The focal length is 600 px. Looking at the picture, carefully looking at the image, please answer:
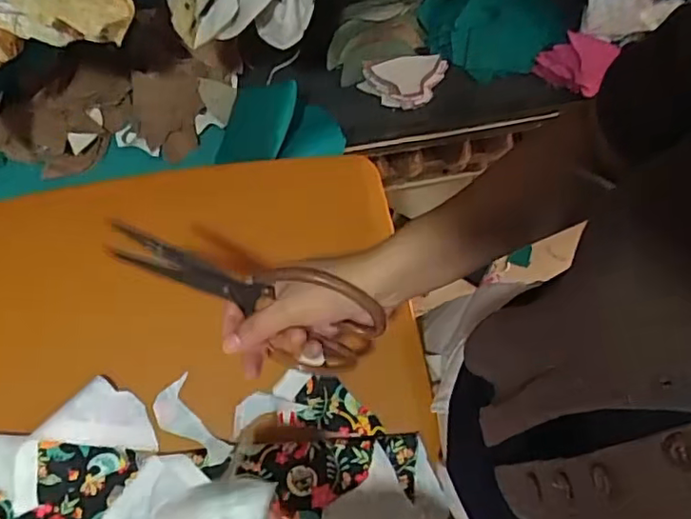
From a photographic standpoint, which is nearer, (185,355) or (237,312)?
(237,312)

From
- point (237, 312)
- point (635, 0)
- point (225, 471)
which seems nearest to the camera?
point (237, 312)

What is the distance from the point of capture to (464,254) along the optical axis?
1.346ft

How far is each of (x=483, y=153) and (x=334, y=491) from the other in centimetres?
66.9

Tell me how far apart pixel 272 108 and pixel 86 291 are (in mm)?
384

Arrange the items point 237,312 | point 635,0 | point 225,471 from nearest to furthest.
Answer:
point 237,312, point 225,471, point 635,0

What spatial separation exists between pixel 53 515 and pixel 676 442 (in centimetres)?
52.0

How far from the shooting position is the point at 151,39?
2.592 ft

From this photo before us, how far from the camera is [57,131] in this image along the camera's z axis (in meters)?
0.74

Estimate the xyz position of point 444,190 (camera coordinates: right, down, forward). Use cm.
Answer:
(21.0, -14.6, 127.8)

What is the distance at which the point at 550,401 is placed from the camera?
0.30m

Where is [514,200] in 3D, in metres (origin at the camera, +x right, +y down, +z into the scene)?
(0.114, -0.040, 0.405)

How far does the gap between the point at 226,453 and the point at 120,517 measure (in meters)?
0.11

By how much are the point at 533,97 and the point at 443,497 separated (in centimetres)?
51.9

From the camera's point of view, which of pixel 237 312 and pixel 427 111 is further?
pixel 427 111

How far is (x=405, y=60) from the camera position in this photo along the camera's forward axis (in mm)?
768

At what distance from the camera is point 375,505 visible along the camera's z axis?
0.52 meters

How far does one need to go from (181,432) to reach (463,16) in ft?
2.03

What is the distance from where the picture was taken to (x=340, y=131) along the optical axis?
30.16 inches

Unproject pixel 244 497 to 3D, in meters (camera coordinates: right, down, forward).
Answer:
(-0.057, 0.133, 0.331)

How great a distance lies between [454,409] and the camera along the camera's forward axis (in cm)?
46.0

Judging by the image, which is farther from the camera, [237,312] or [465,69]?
[465,69]

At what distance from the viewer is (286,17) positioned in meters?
0.59
